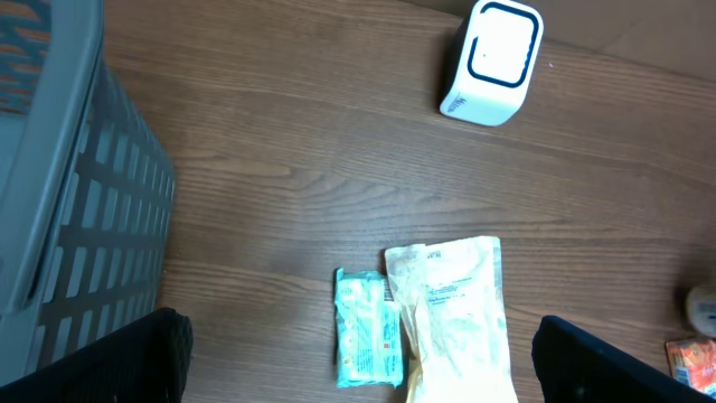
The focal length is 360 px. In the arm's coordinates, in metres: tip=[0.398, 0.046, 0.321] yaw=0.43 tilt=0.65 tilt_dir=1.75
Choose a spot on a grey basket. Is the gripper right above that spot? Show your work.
Grey basket: pixel (87, 171)
Where the gripper would land: (304, 278)
Gap right in the picture ≈ -0.121 m
Gap up in the picture ≈ 0.062 m
Picture right, in the arm's axes = (cos(yaw), sin(yaw)) = (cos(0.43), sin(0.43)) = (0.909, 0.417)
Picture up, in the arm's axes = (-sin(yaw), cos(yaw)) = (-0.417, 0.909)
Move = gap right × picture right + gap up × picture up = -0.121 × (0.909, 0.417) + 0.062 × (-0.417, 0.909) = (-0.136, 0.006) m
New position = tip + move = (0.398, 0.046) + (-0.136, 0.006) = (0.262, 0.052) m
Length of the move = √((-0.136)² + 0.006²) = 0.136 m
Lined up (within 0.02 m)? 0.136 ≥ 0.02, so no
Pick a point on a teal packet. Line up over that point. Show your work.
Teal packet: pixel (369, 354)
Where the gripper would land: (304, 278)
Gap right in the picture ≈ 0.071 m
Gap up in the picture ≈ -0.078 m
Picture right, in the arm's axes = (cos(yaw), sin(yaw)) = (cos(0.43), sin(0.43)) = (0.909, 0.417)
Picture up, in the arm's axes = (-sin(yaw), cos(yaw)) = (-0.417, 0.909)
Move = gap right × picture right + gap up × picture up = 0.071 × (0.909, 0.417) + (-0.078) × (-0.417, 0.909) = (0.097, -0.041) m
New position = tip + move = (0.398, 0.046) + (0.097, -0.041) = (0.495, 0.005) m
Length of the move = √(0.097² + (-0.041)²) = 0.105 m
Lined up before moving (within 0.02 m)? 0.105 ≥ 0.02, so no
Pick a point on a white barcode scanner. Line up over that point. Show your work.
White barcode scanner: pixel (498, 37)
Where the gripper would land: (304, 278)
Gap right in the picture ≈ 0.206 m
Gap up in the picture ≈ 0.274 m
Picture right, in the arm's axes = (cos(yaw), sin(yaw)) = (cos(0.43), sin(0.43)) = (0.909, 0.417)
Picture up, in the arm's axes = (-sin(yaw), cos(yaw)) = (-0.417, 0.909)
Move = gap right × picture right + gap up × picture up = 0.206 × (0.909, 0.417) + 0.274 × (-0.417, 0.909) = (0.073, 0.335) m
New position = tip + move = (0.398, 0.046) + (0.073, 0.335) = (0.471, 0.381) m
Length of the move = √(0.073² + 0.335²) = 0.343 m
Lined up before moving (within 0.02 m)? 0.343 ≥ 0.02, so no
